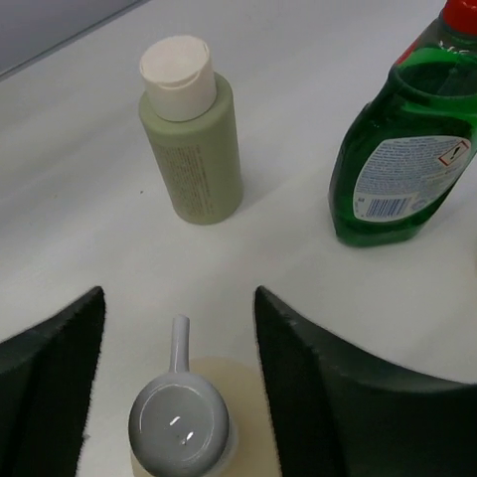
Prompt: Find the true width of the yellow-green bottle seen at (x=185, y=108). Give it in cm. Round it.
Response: 6 cm

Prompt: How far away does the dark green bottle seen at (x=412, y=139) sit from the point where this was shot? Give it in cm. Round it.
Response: 22 cm

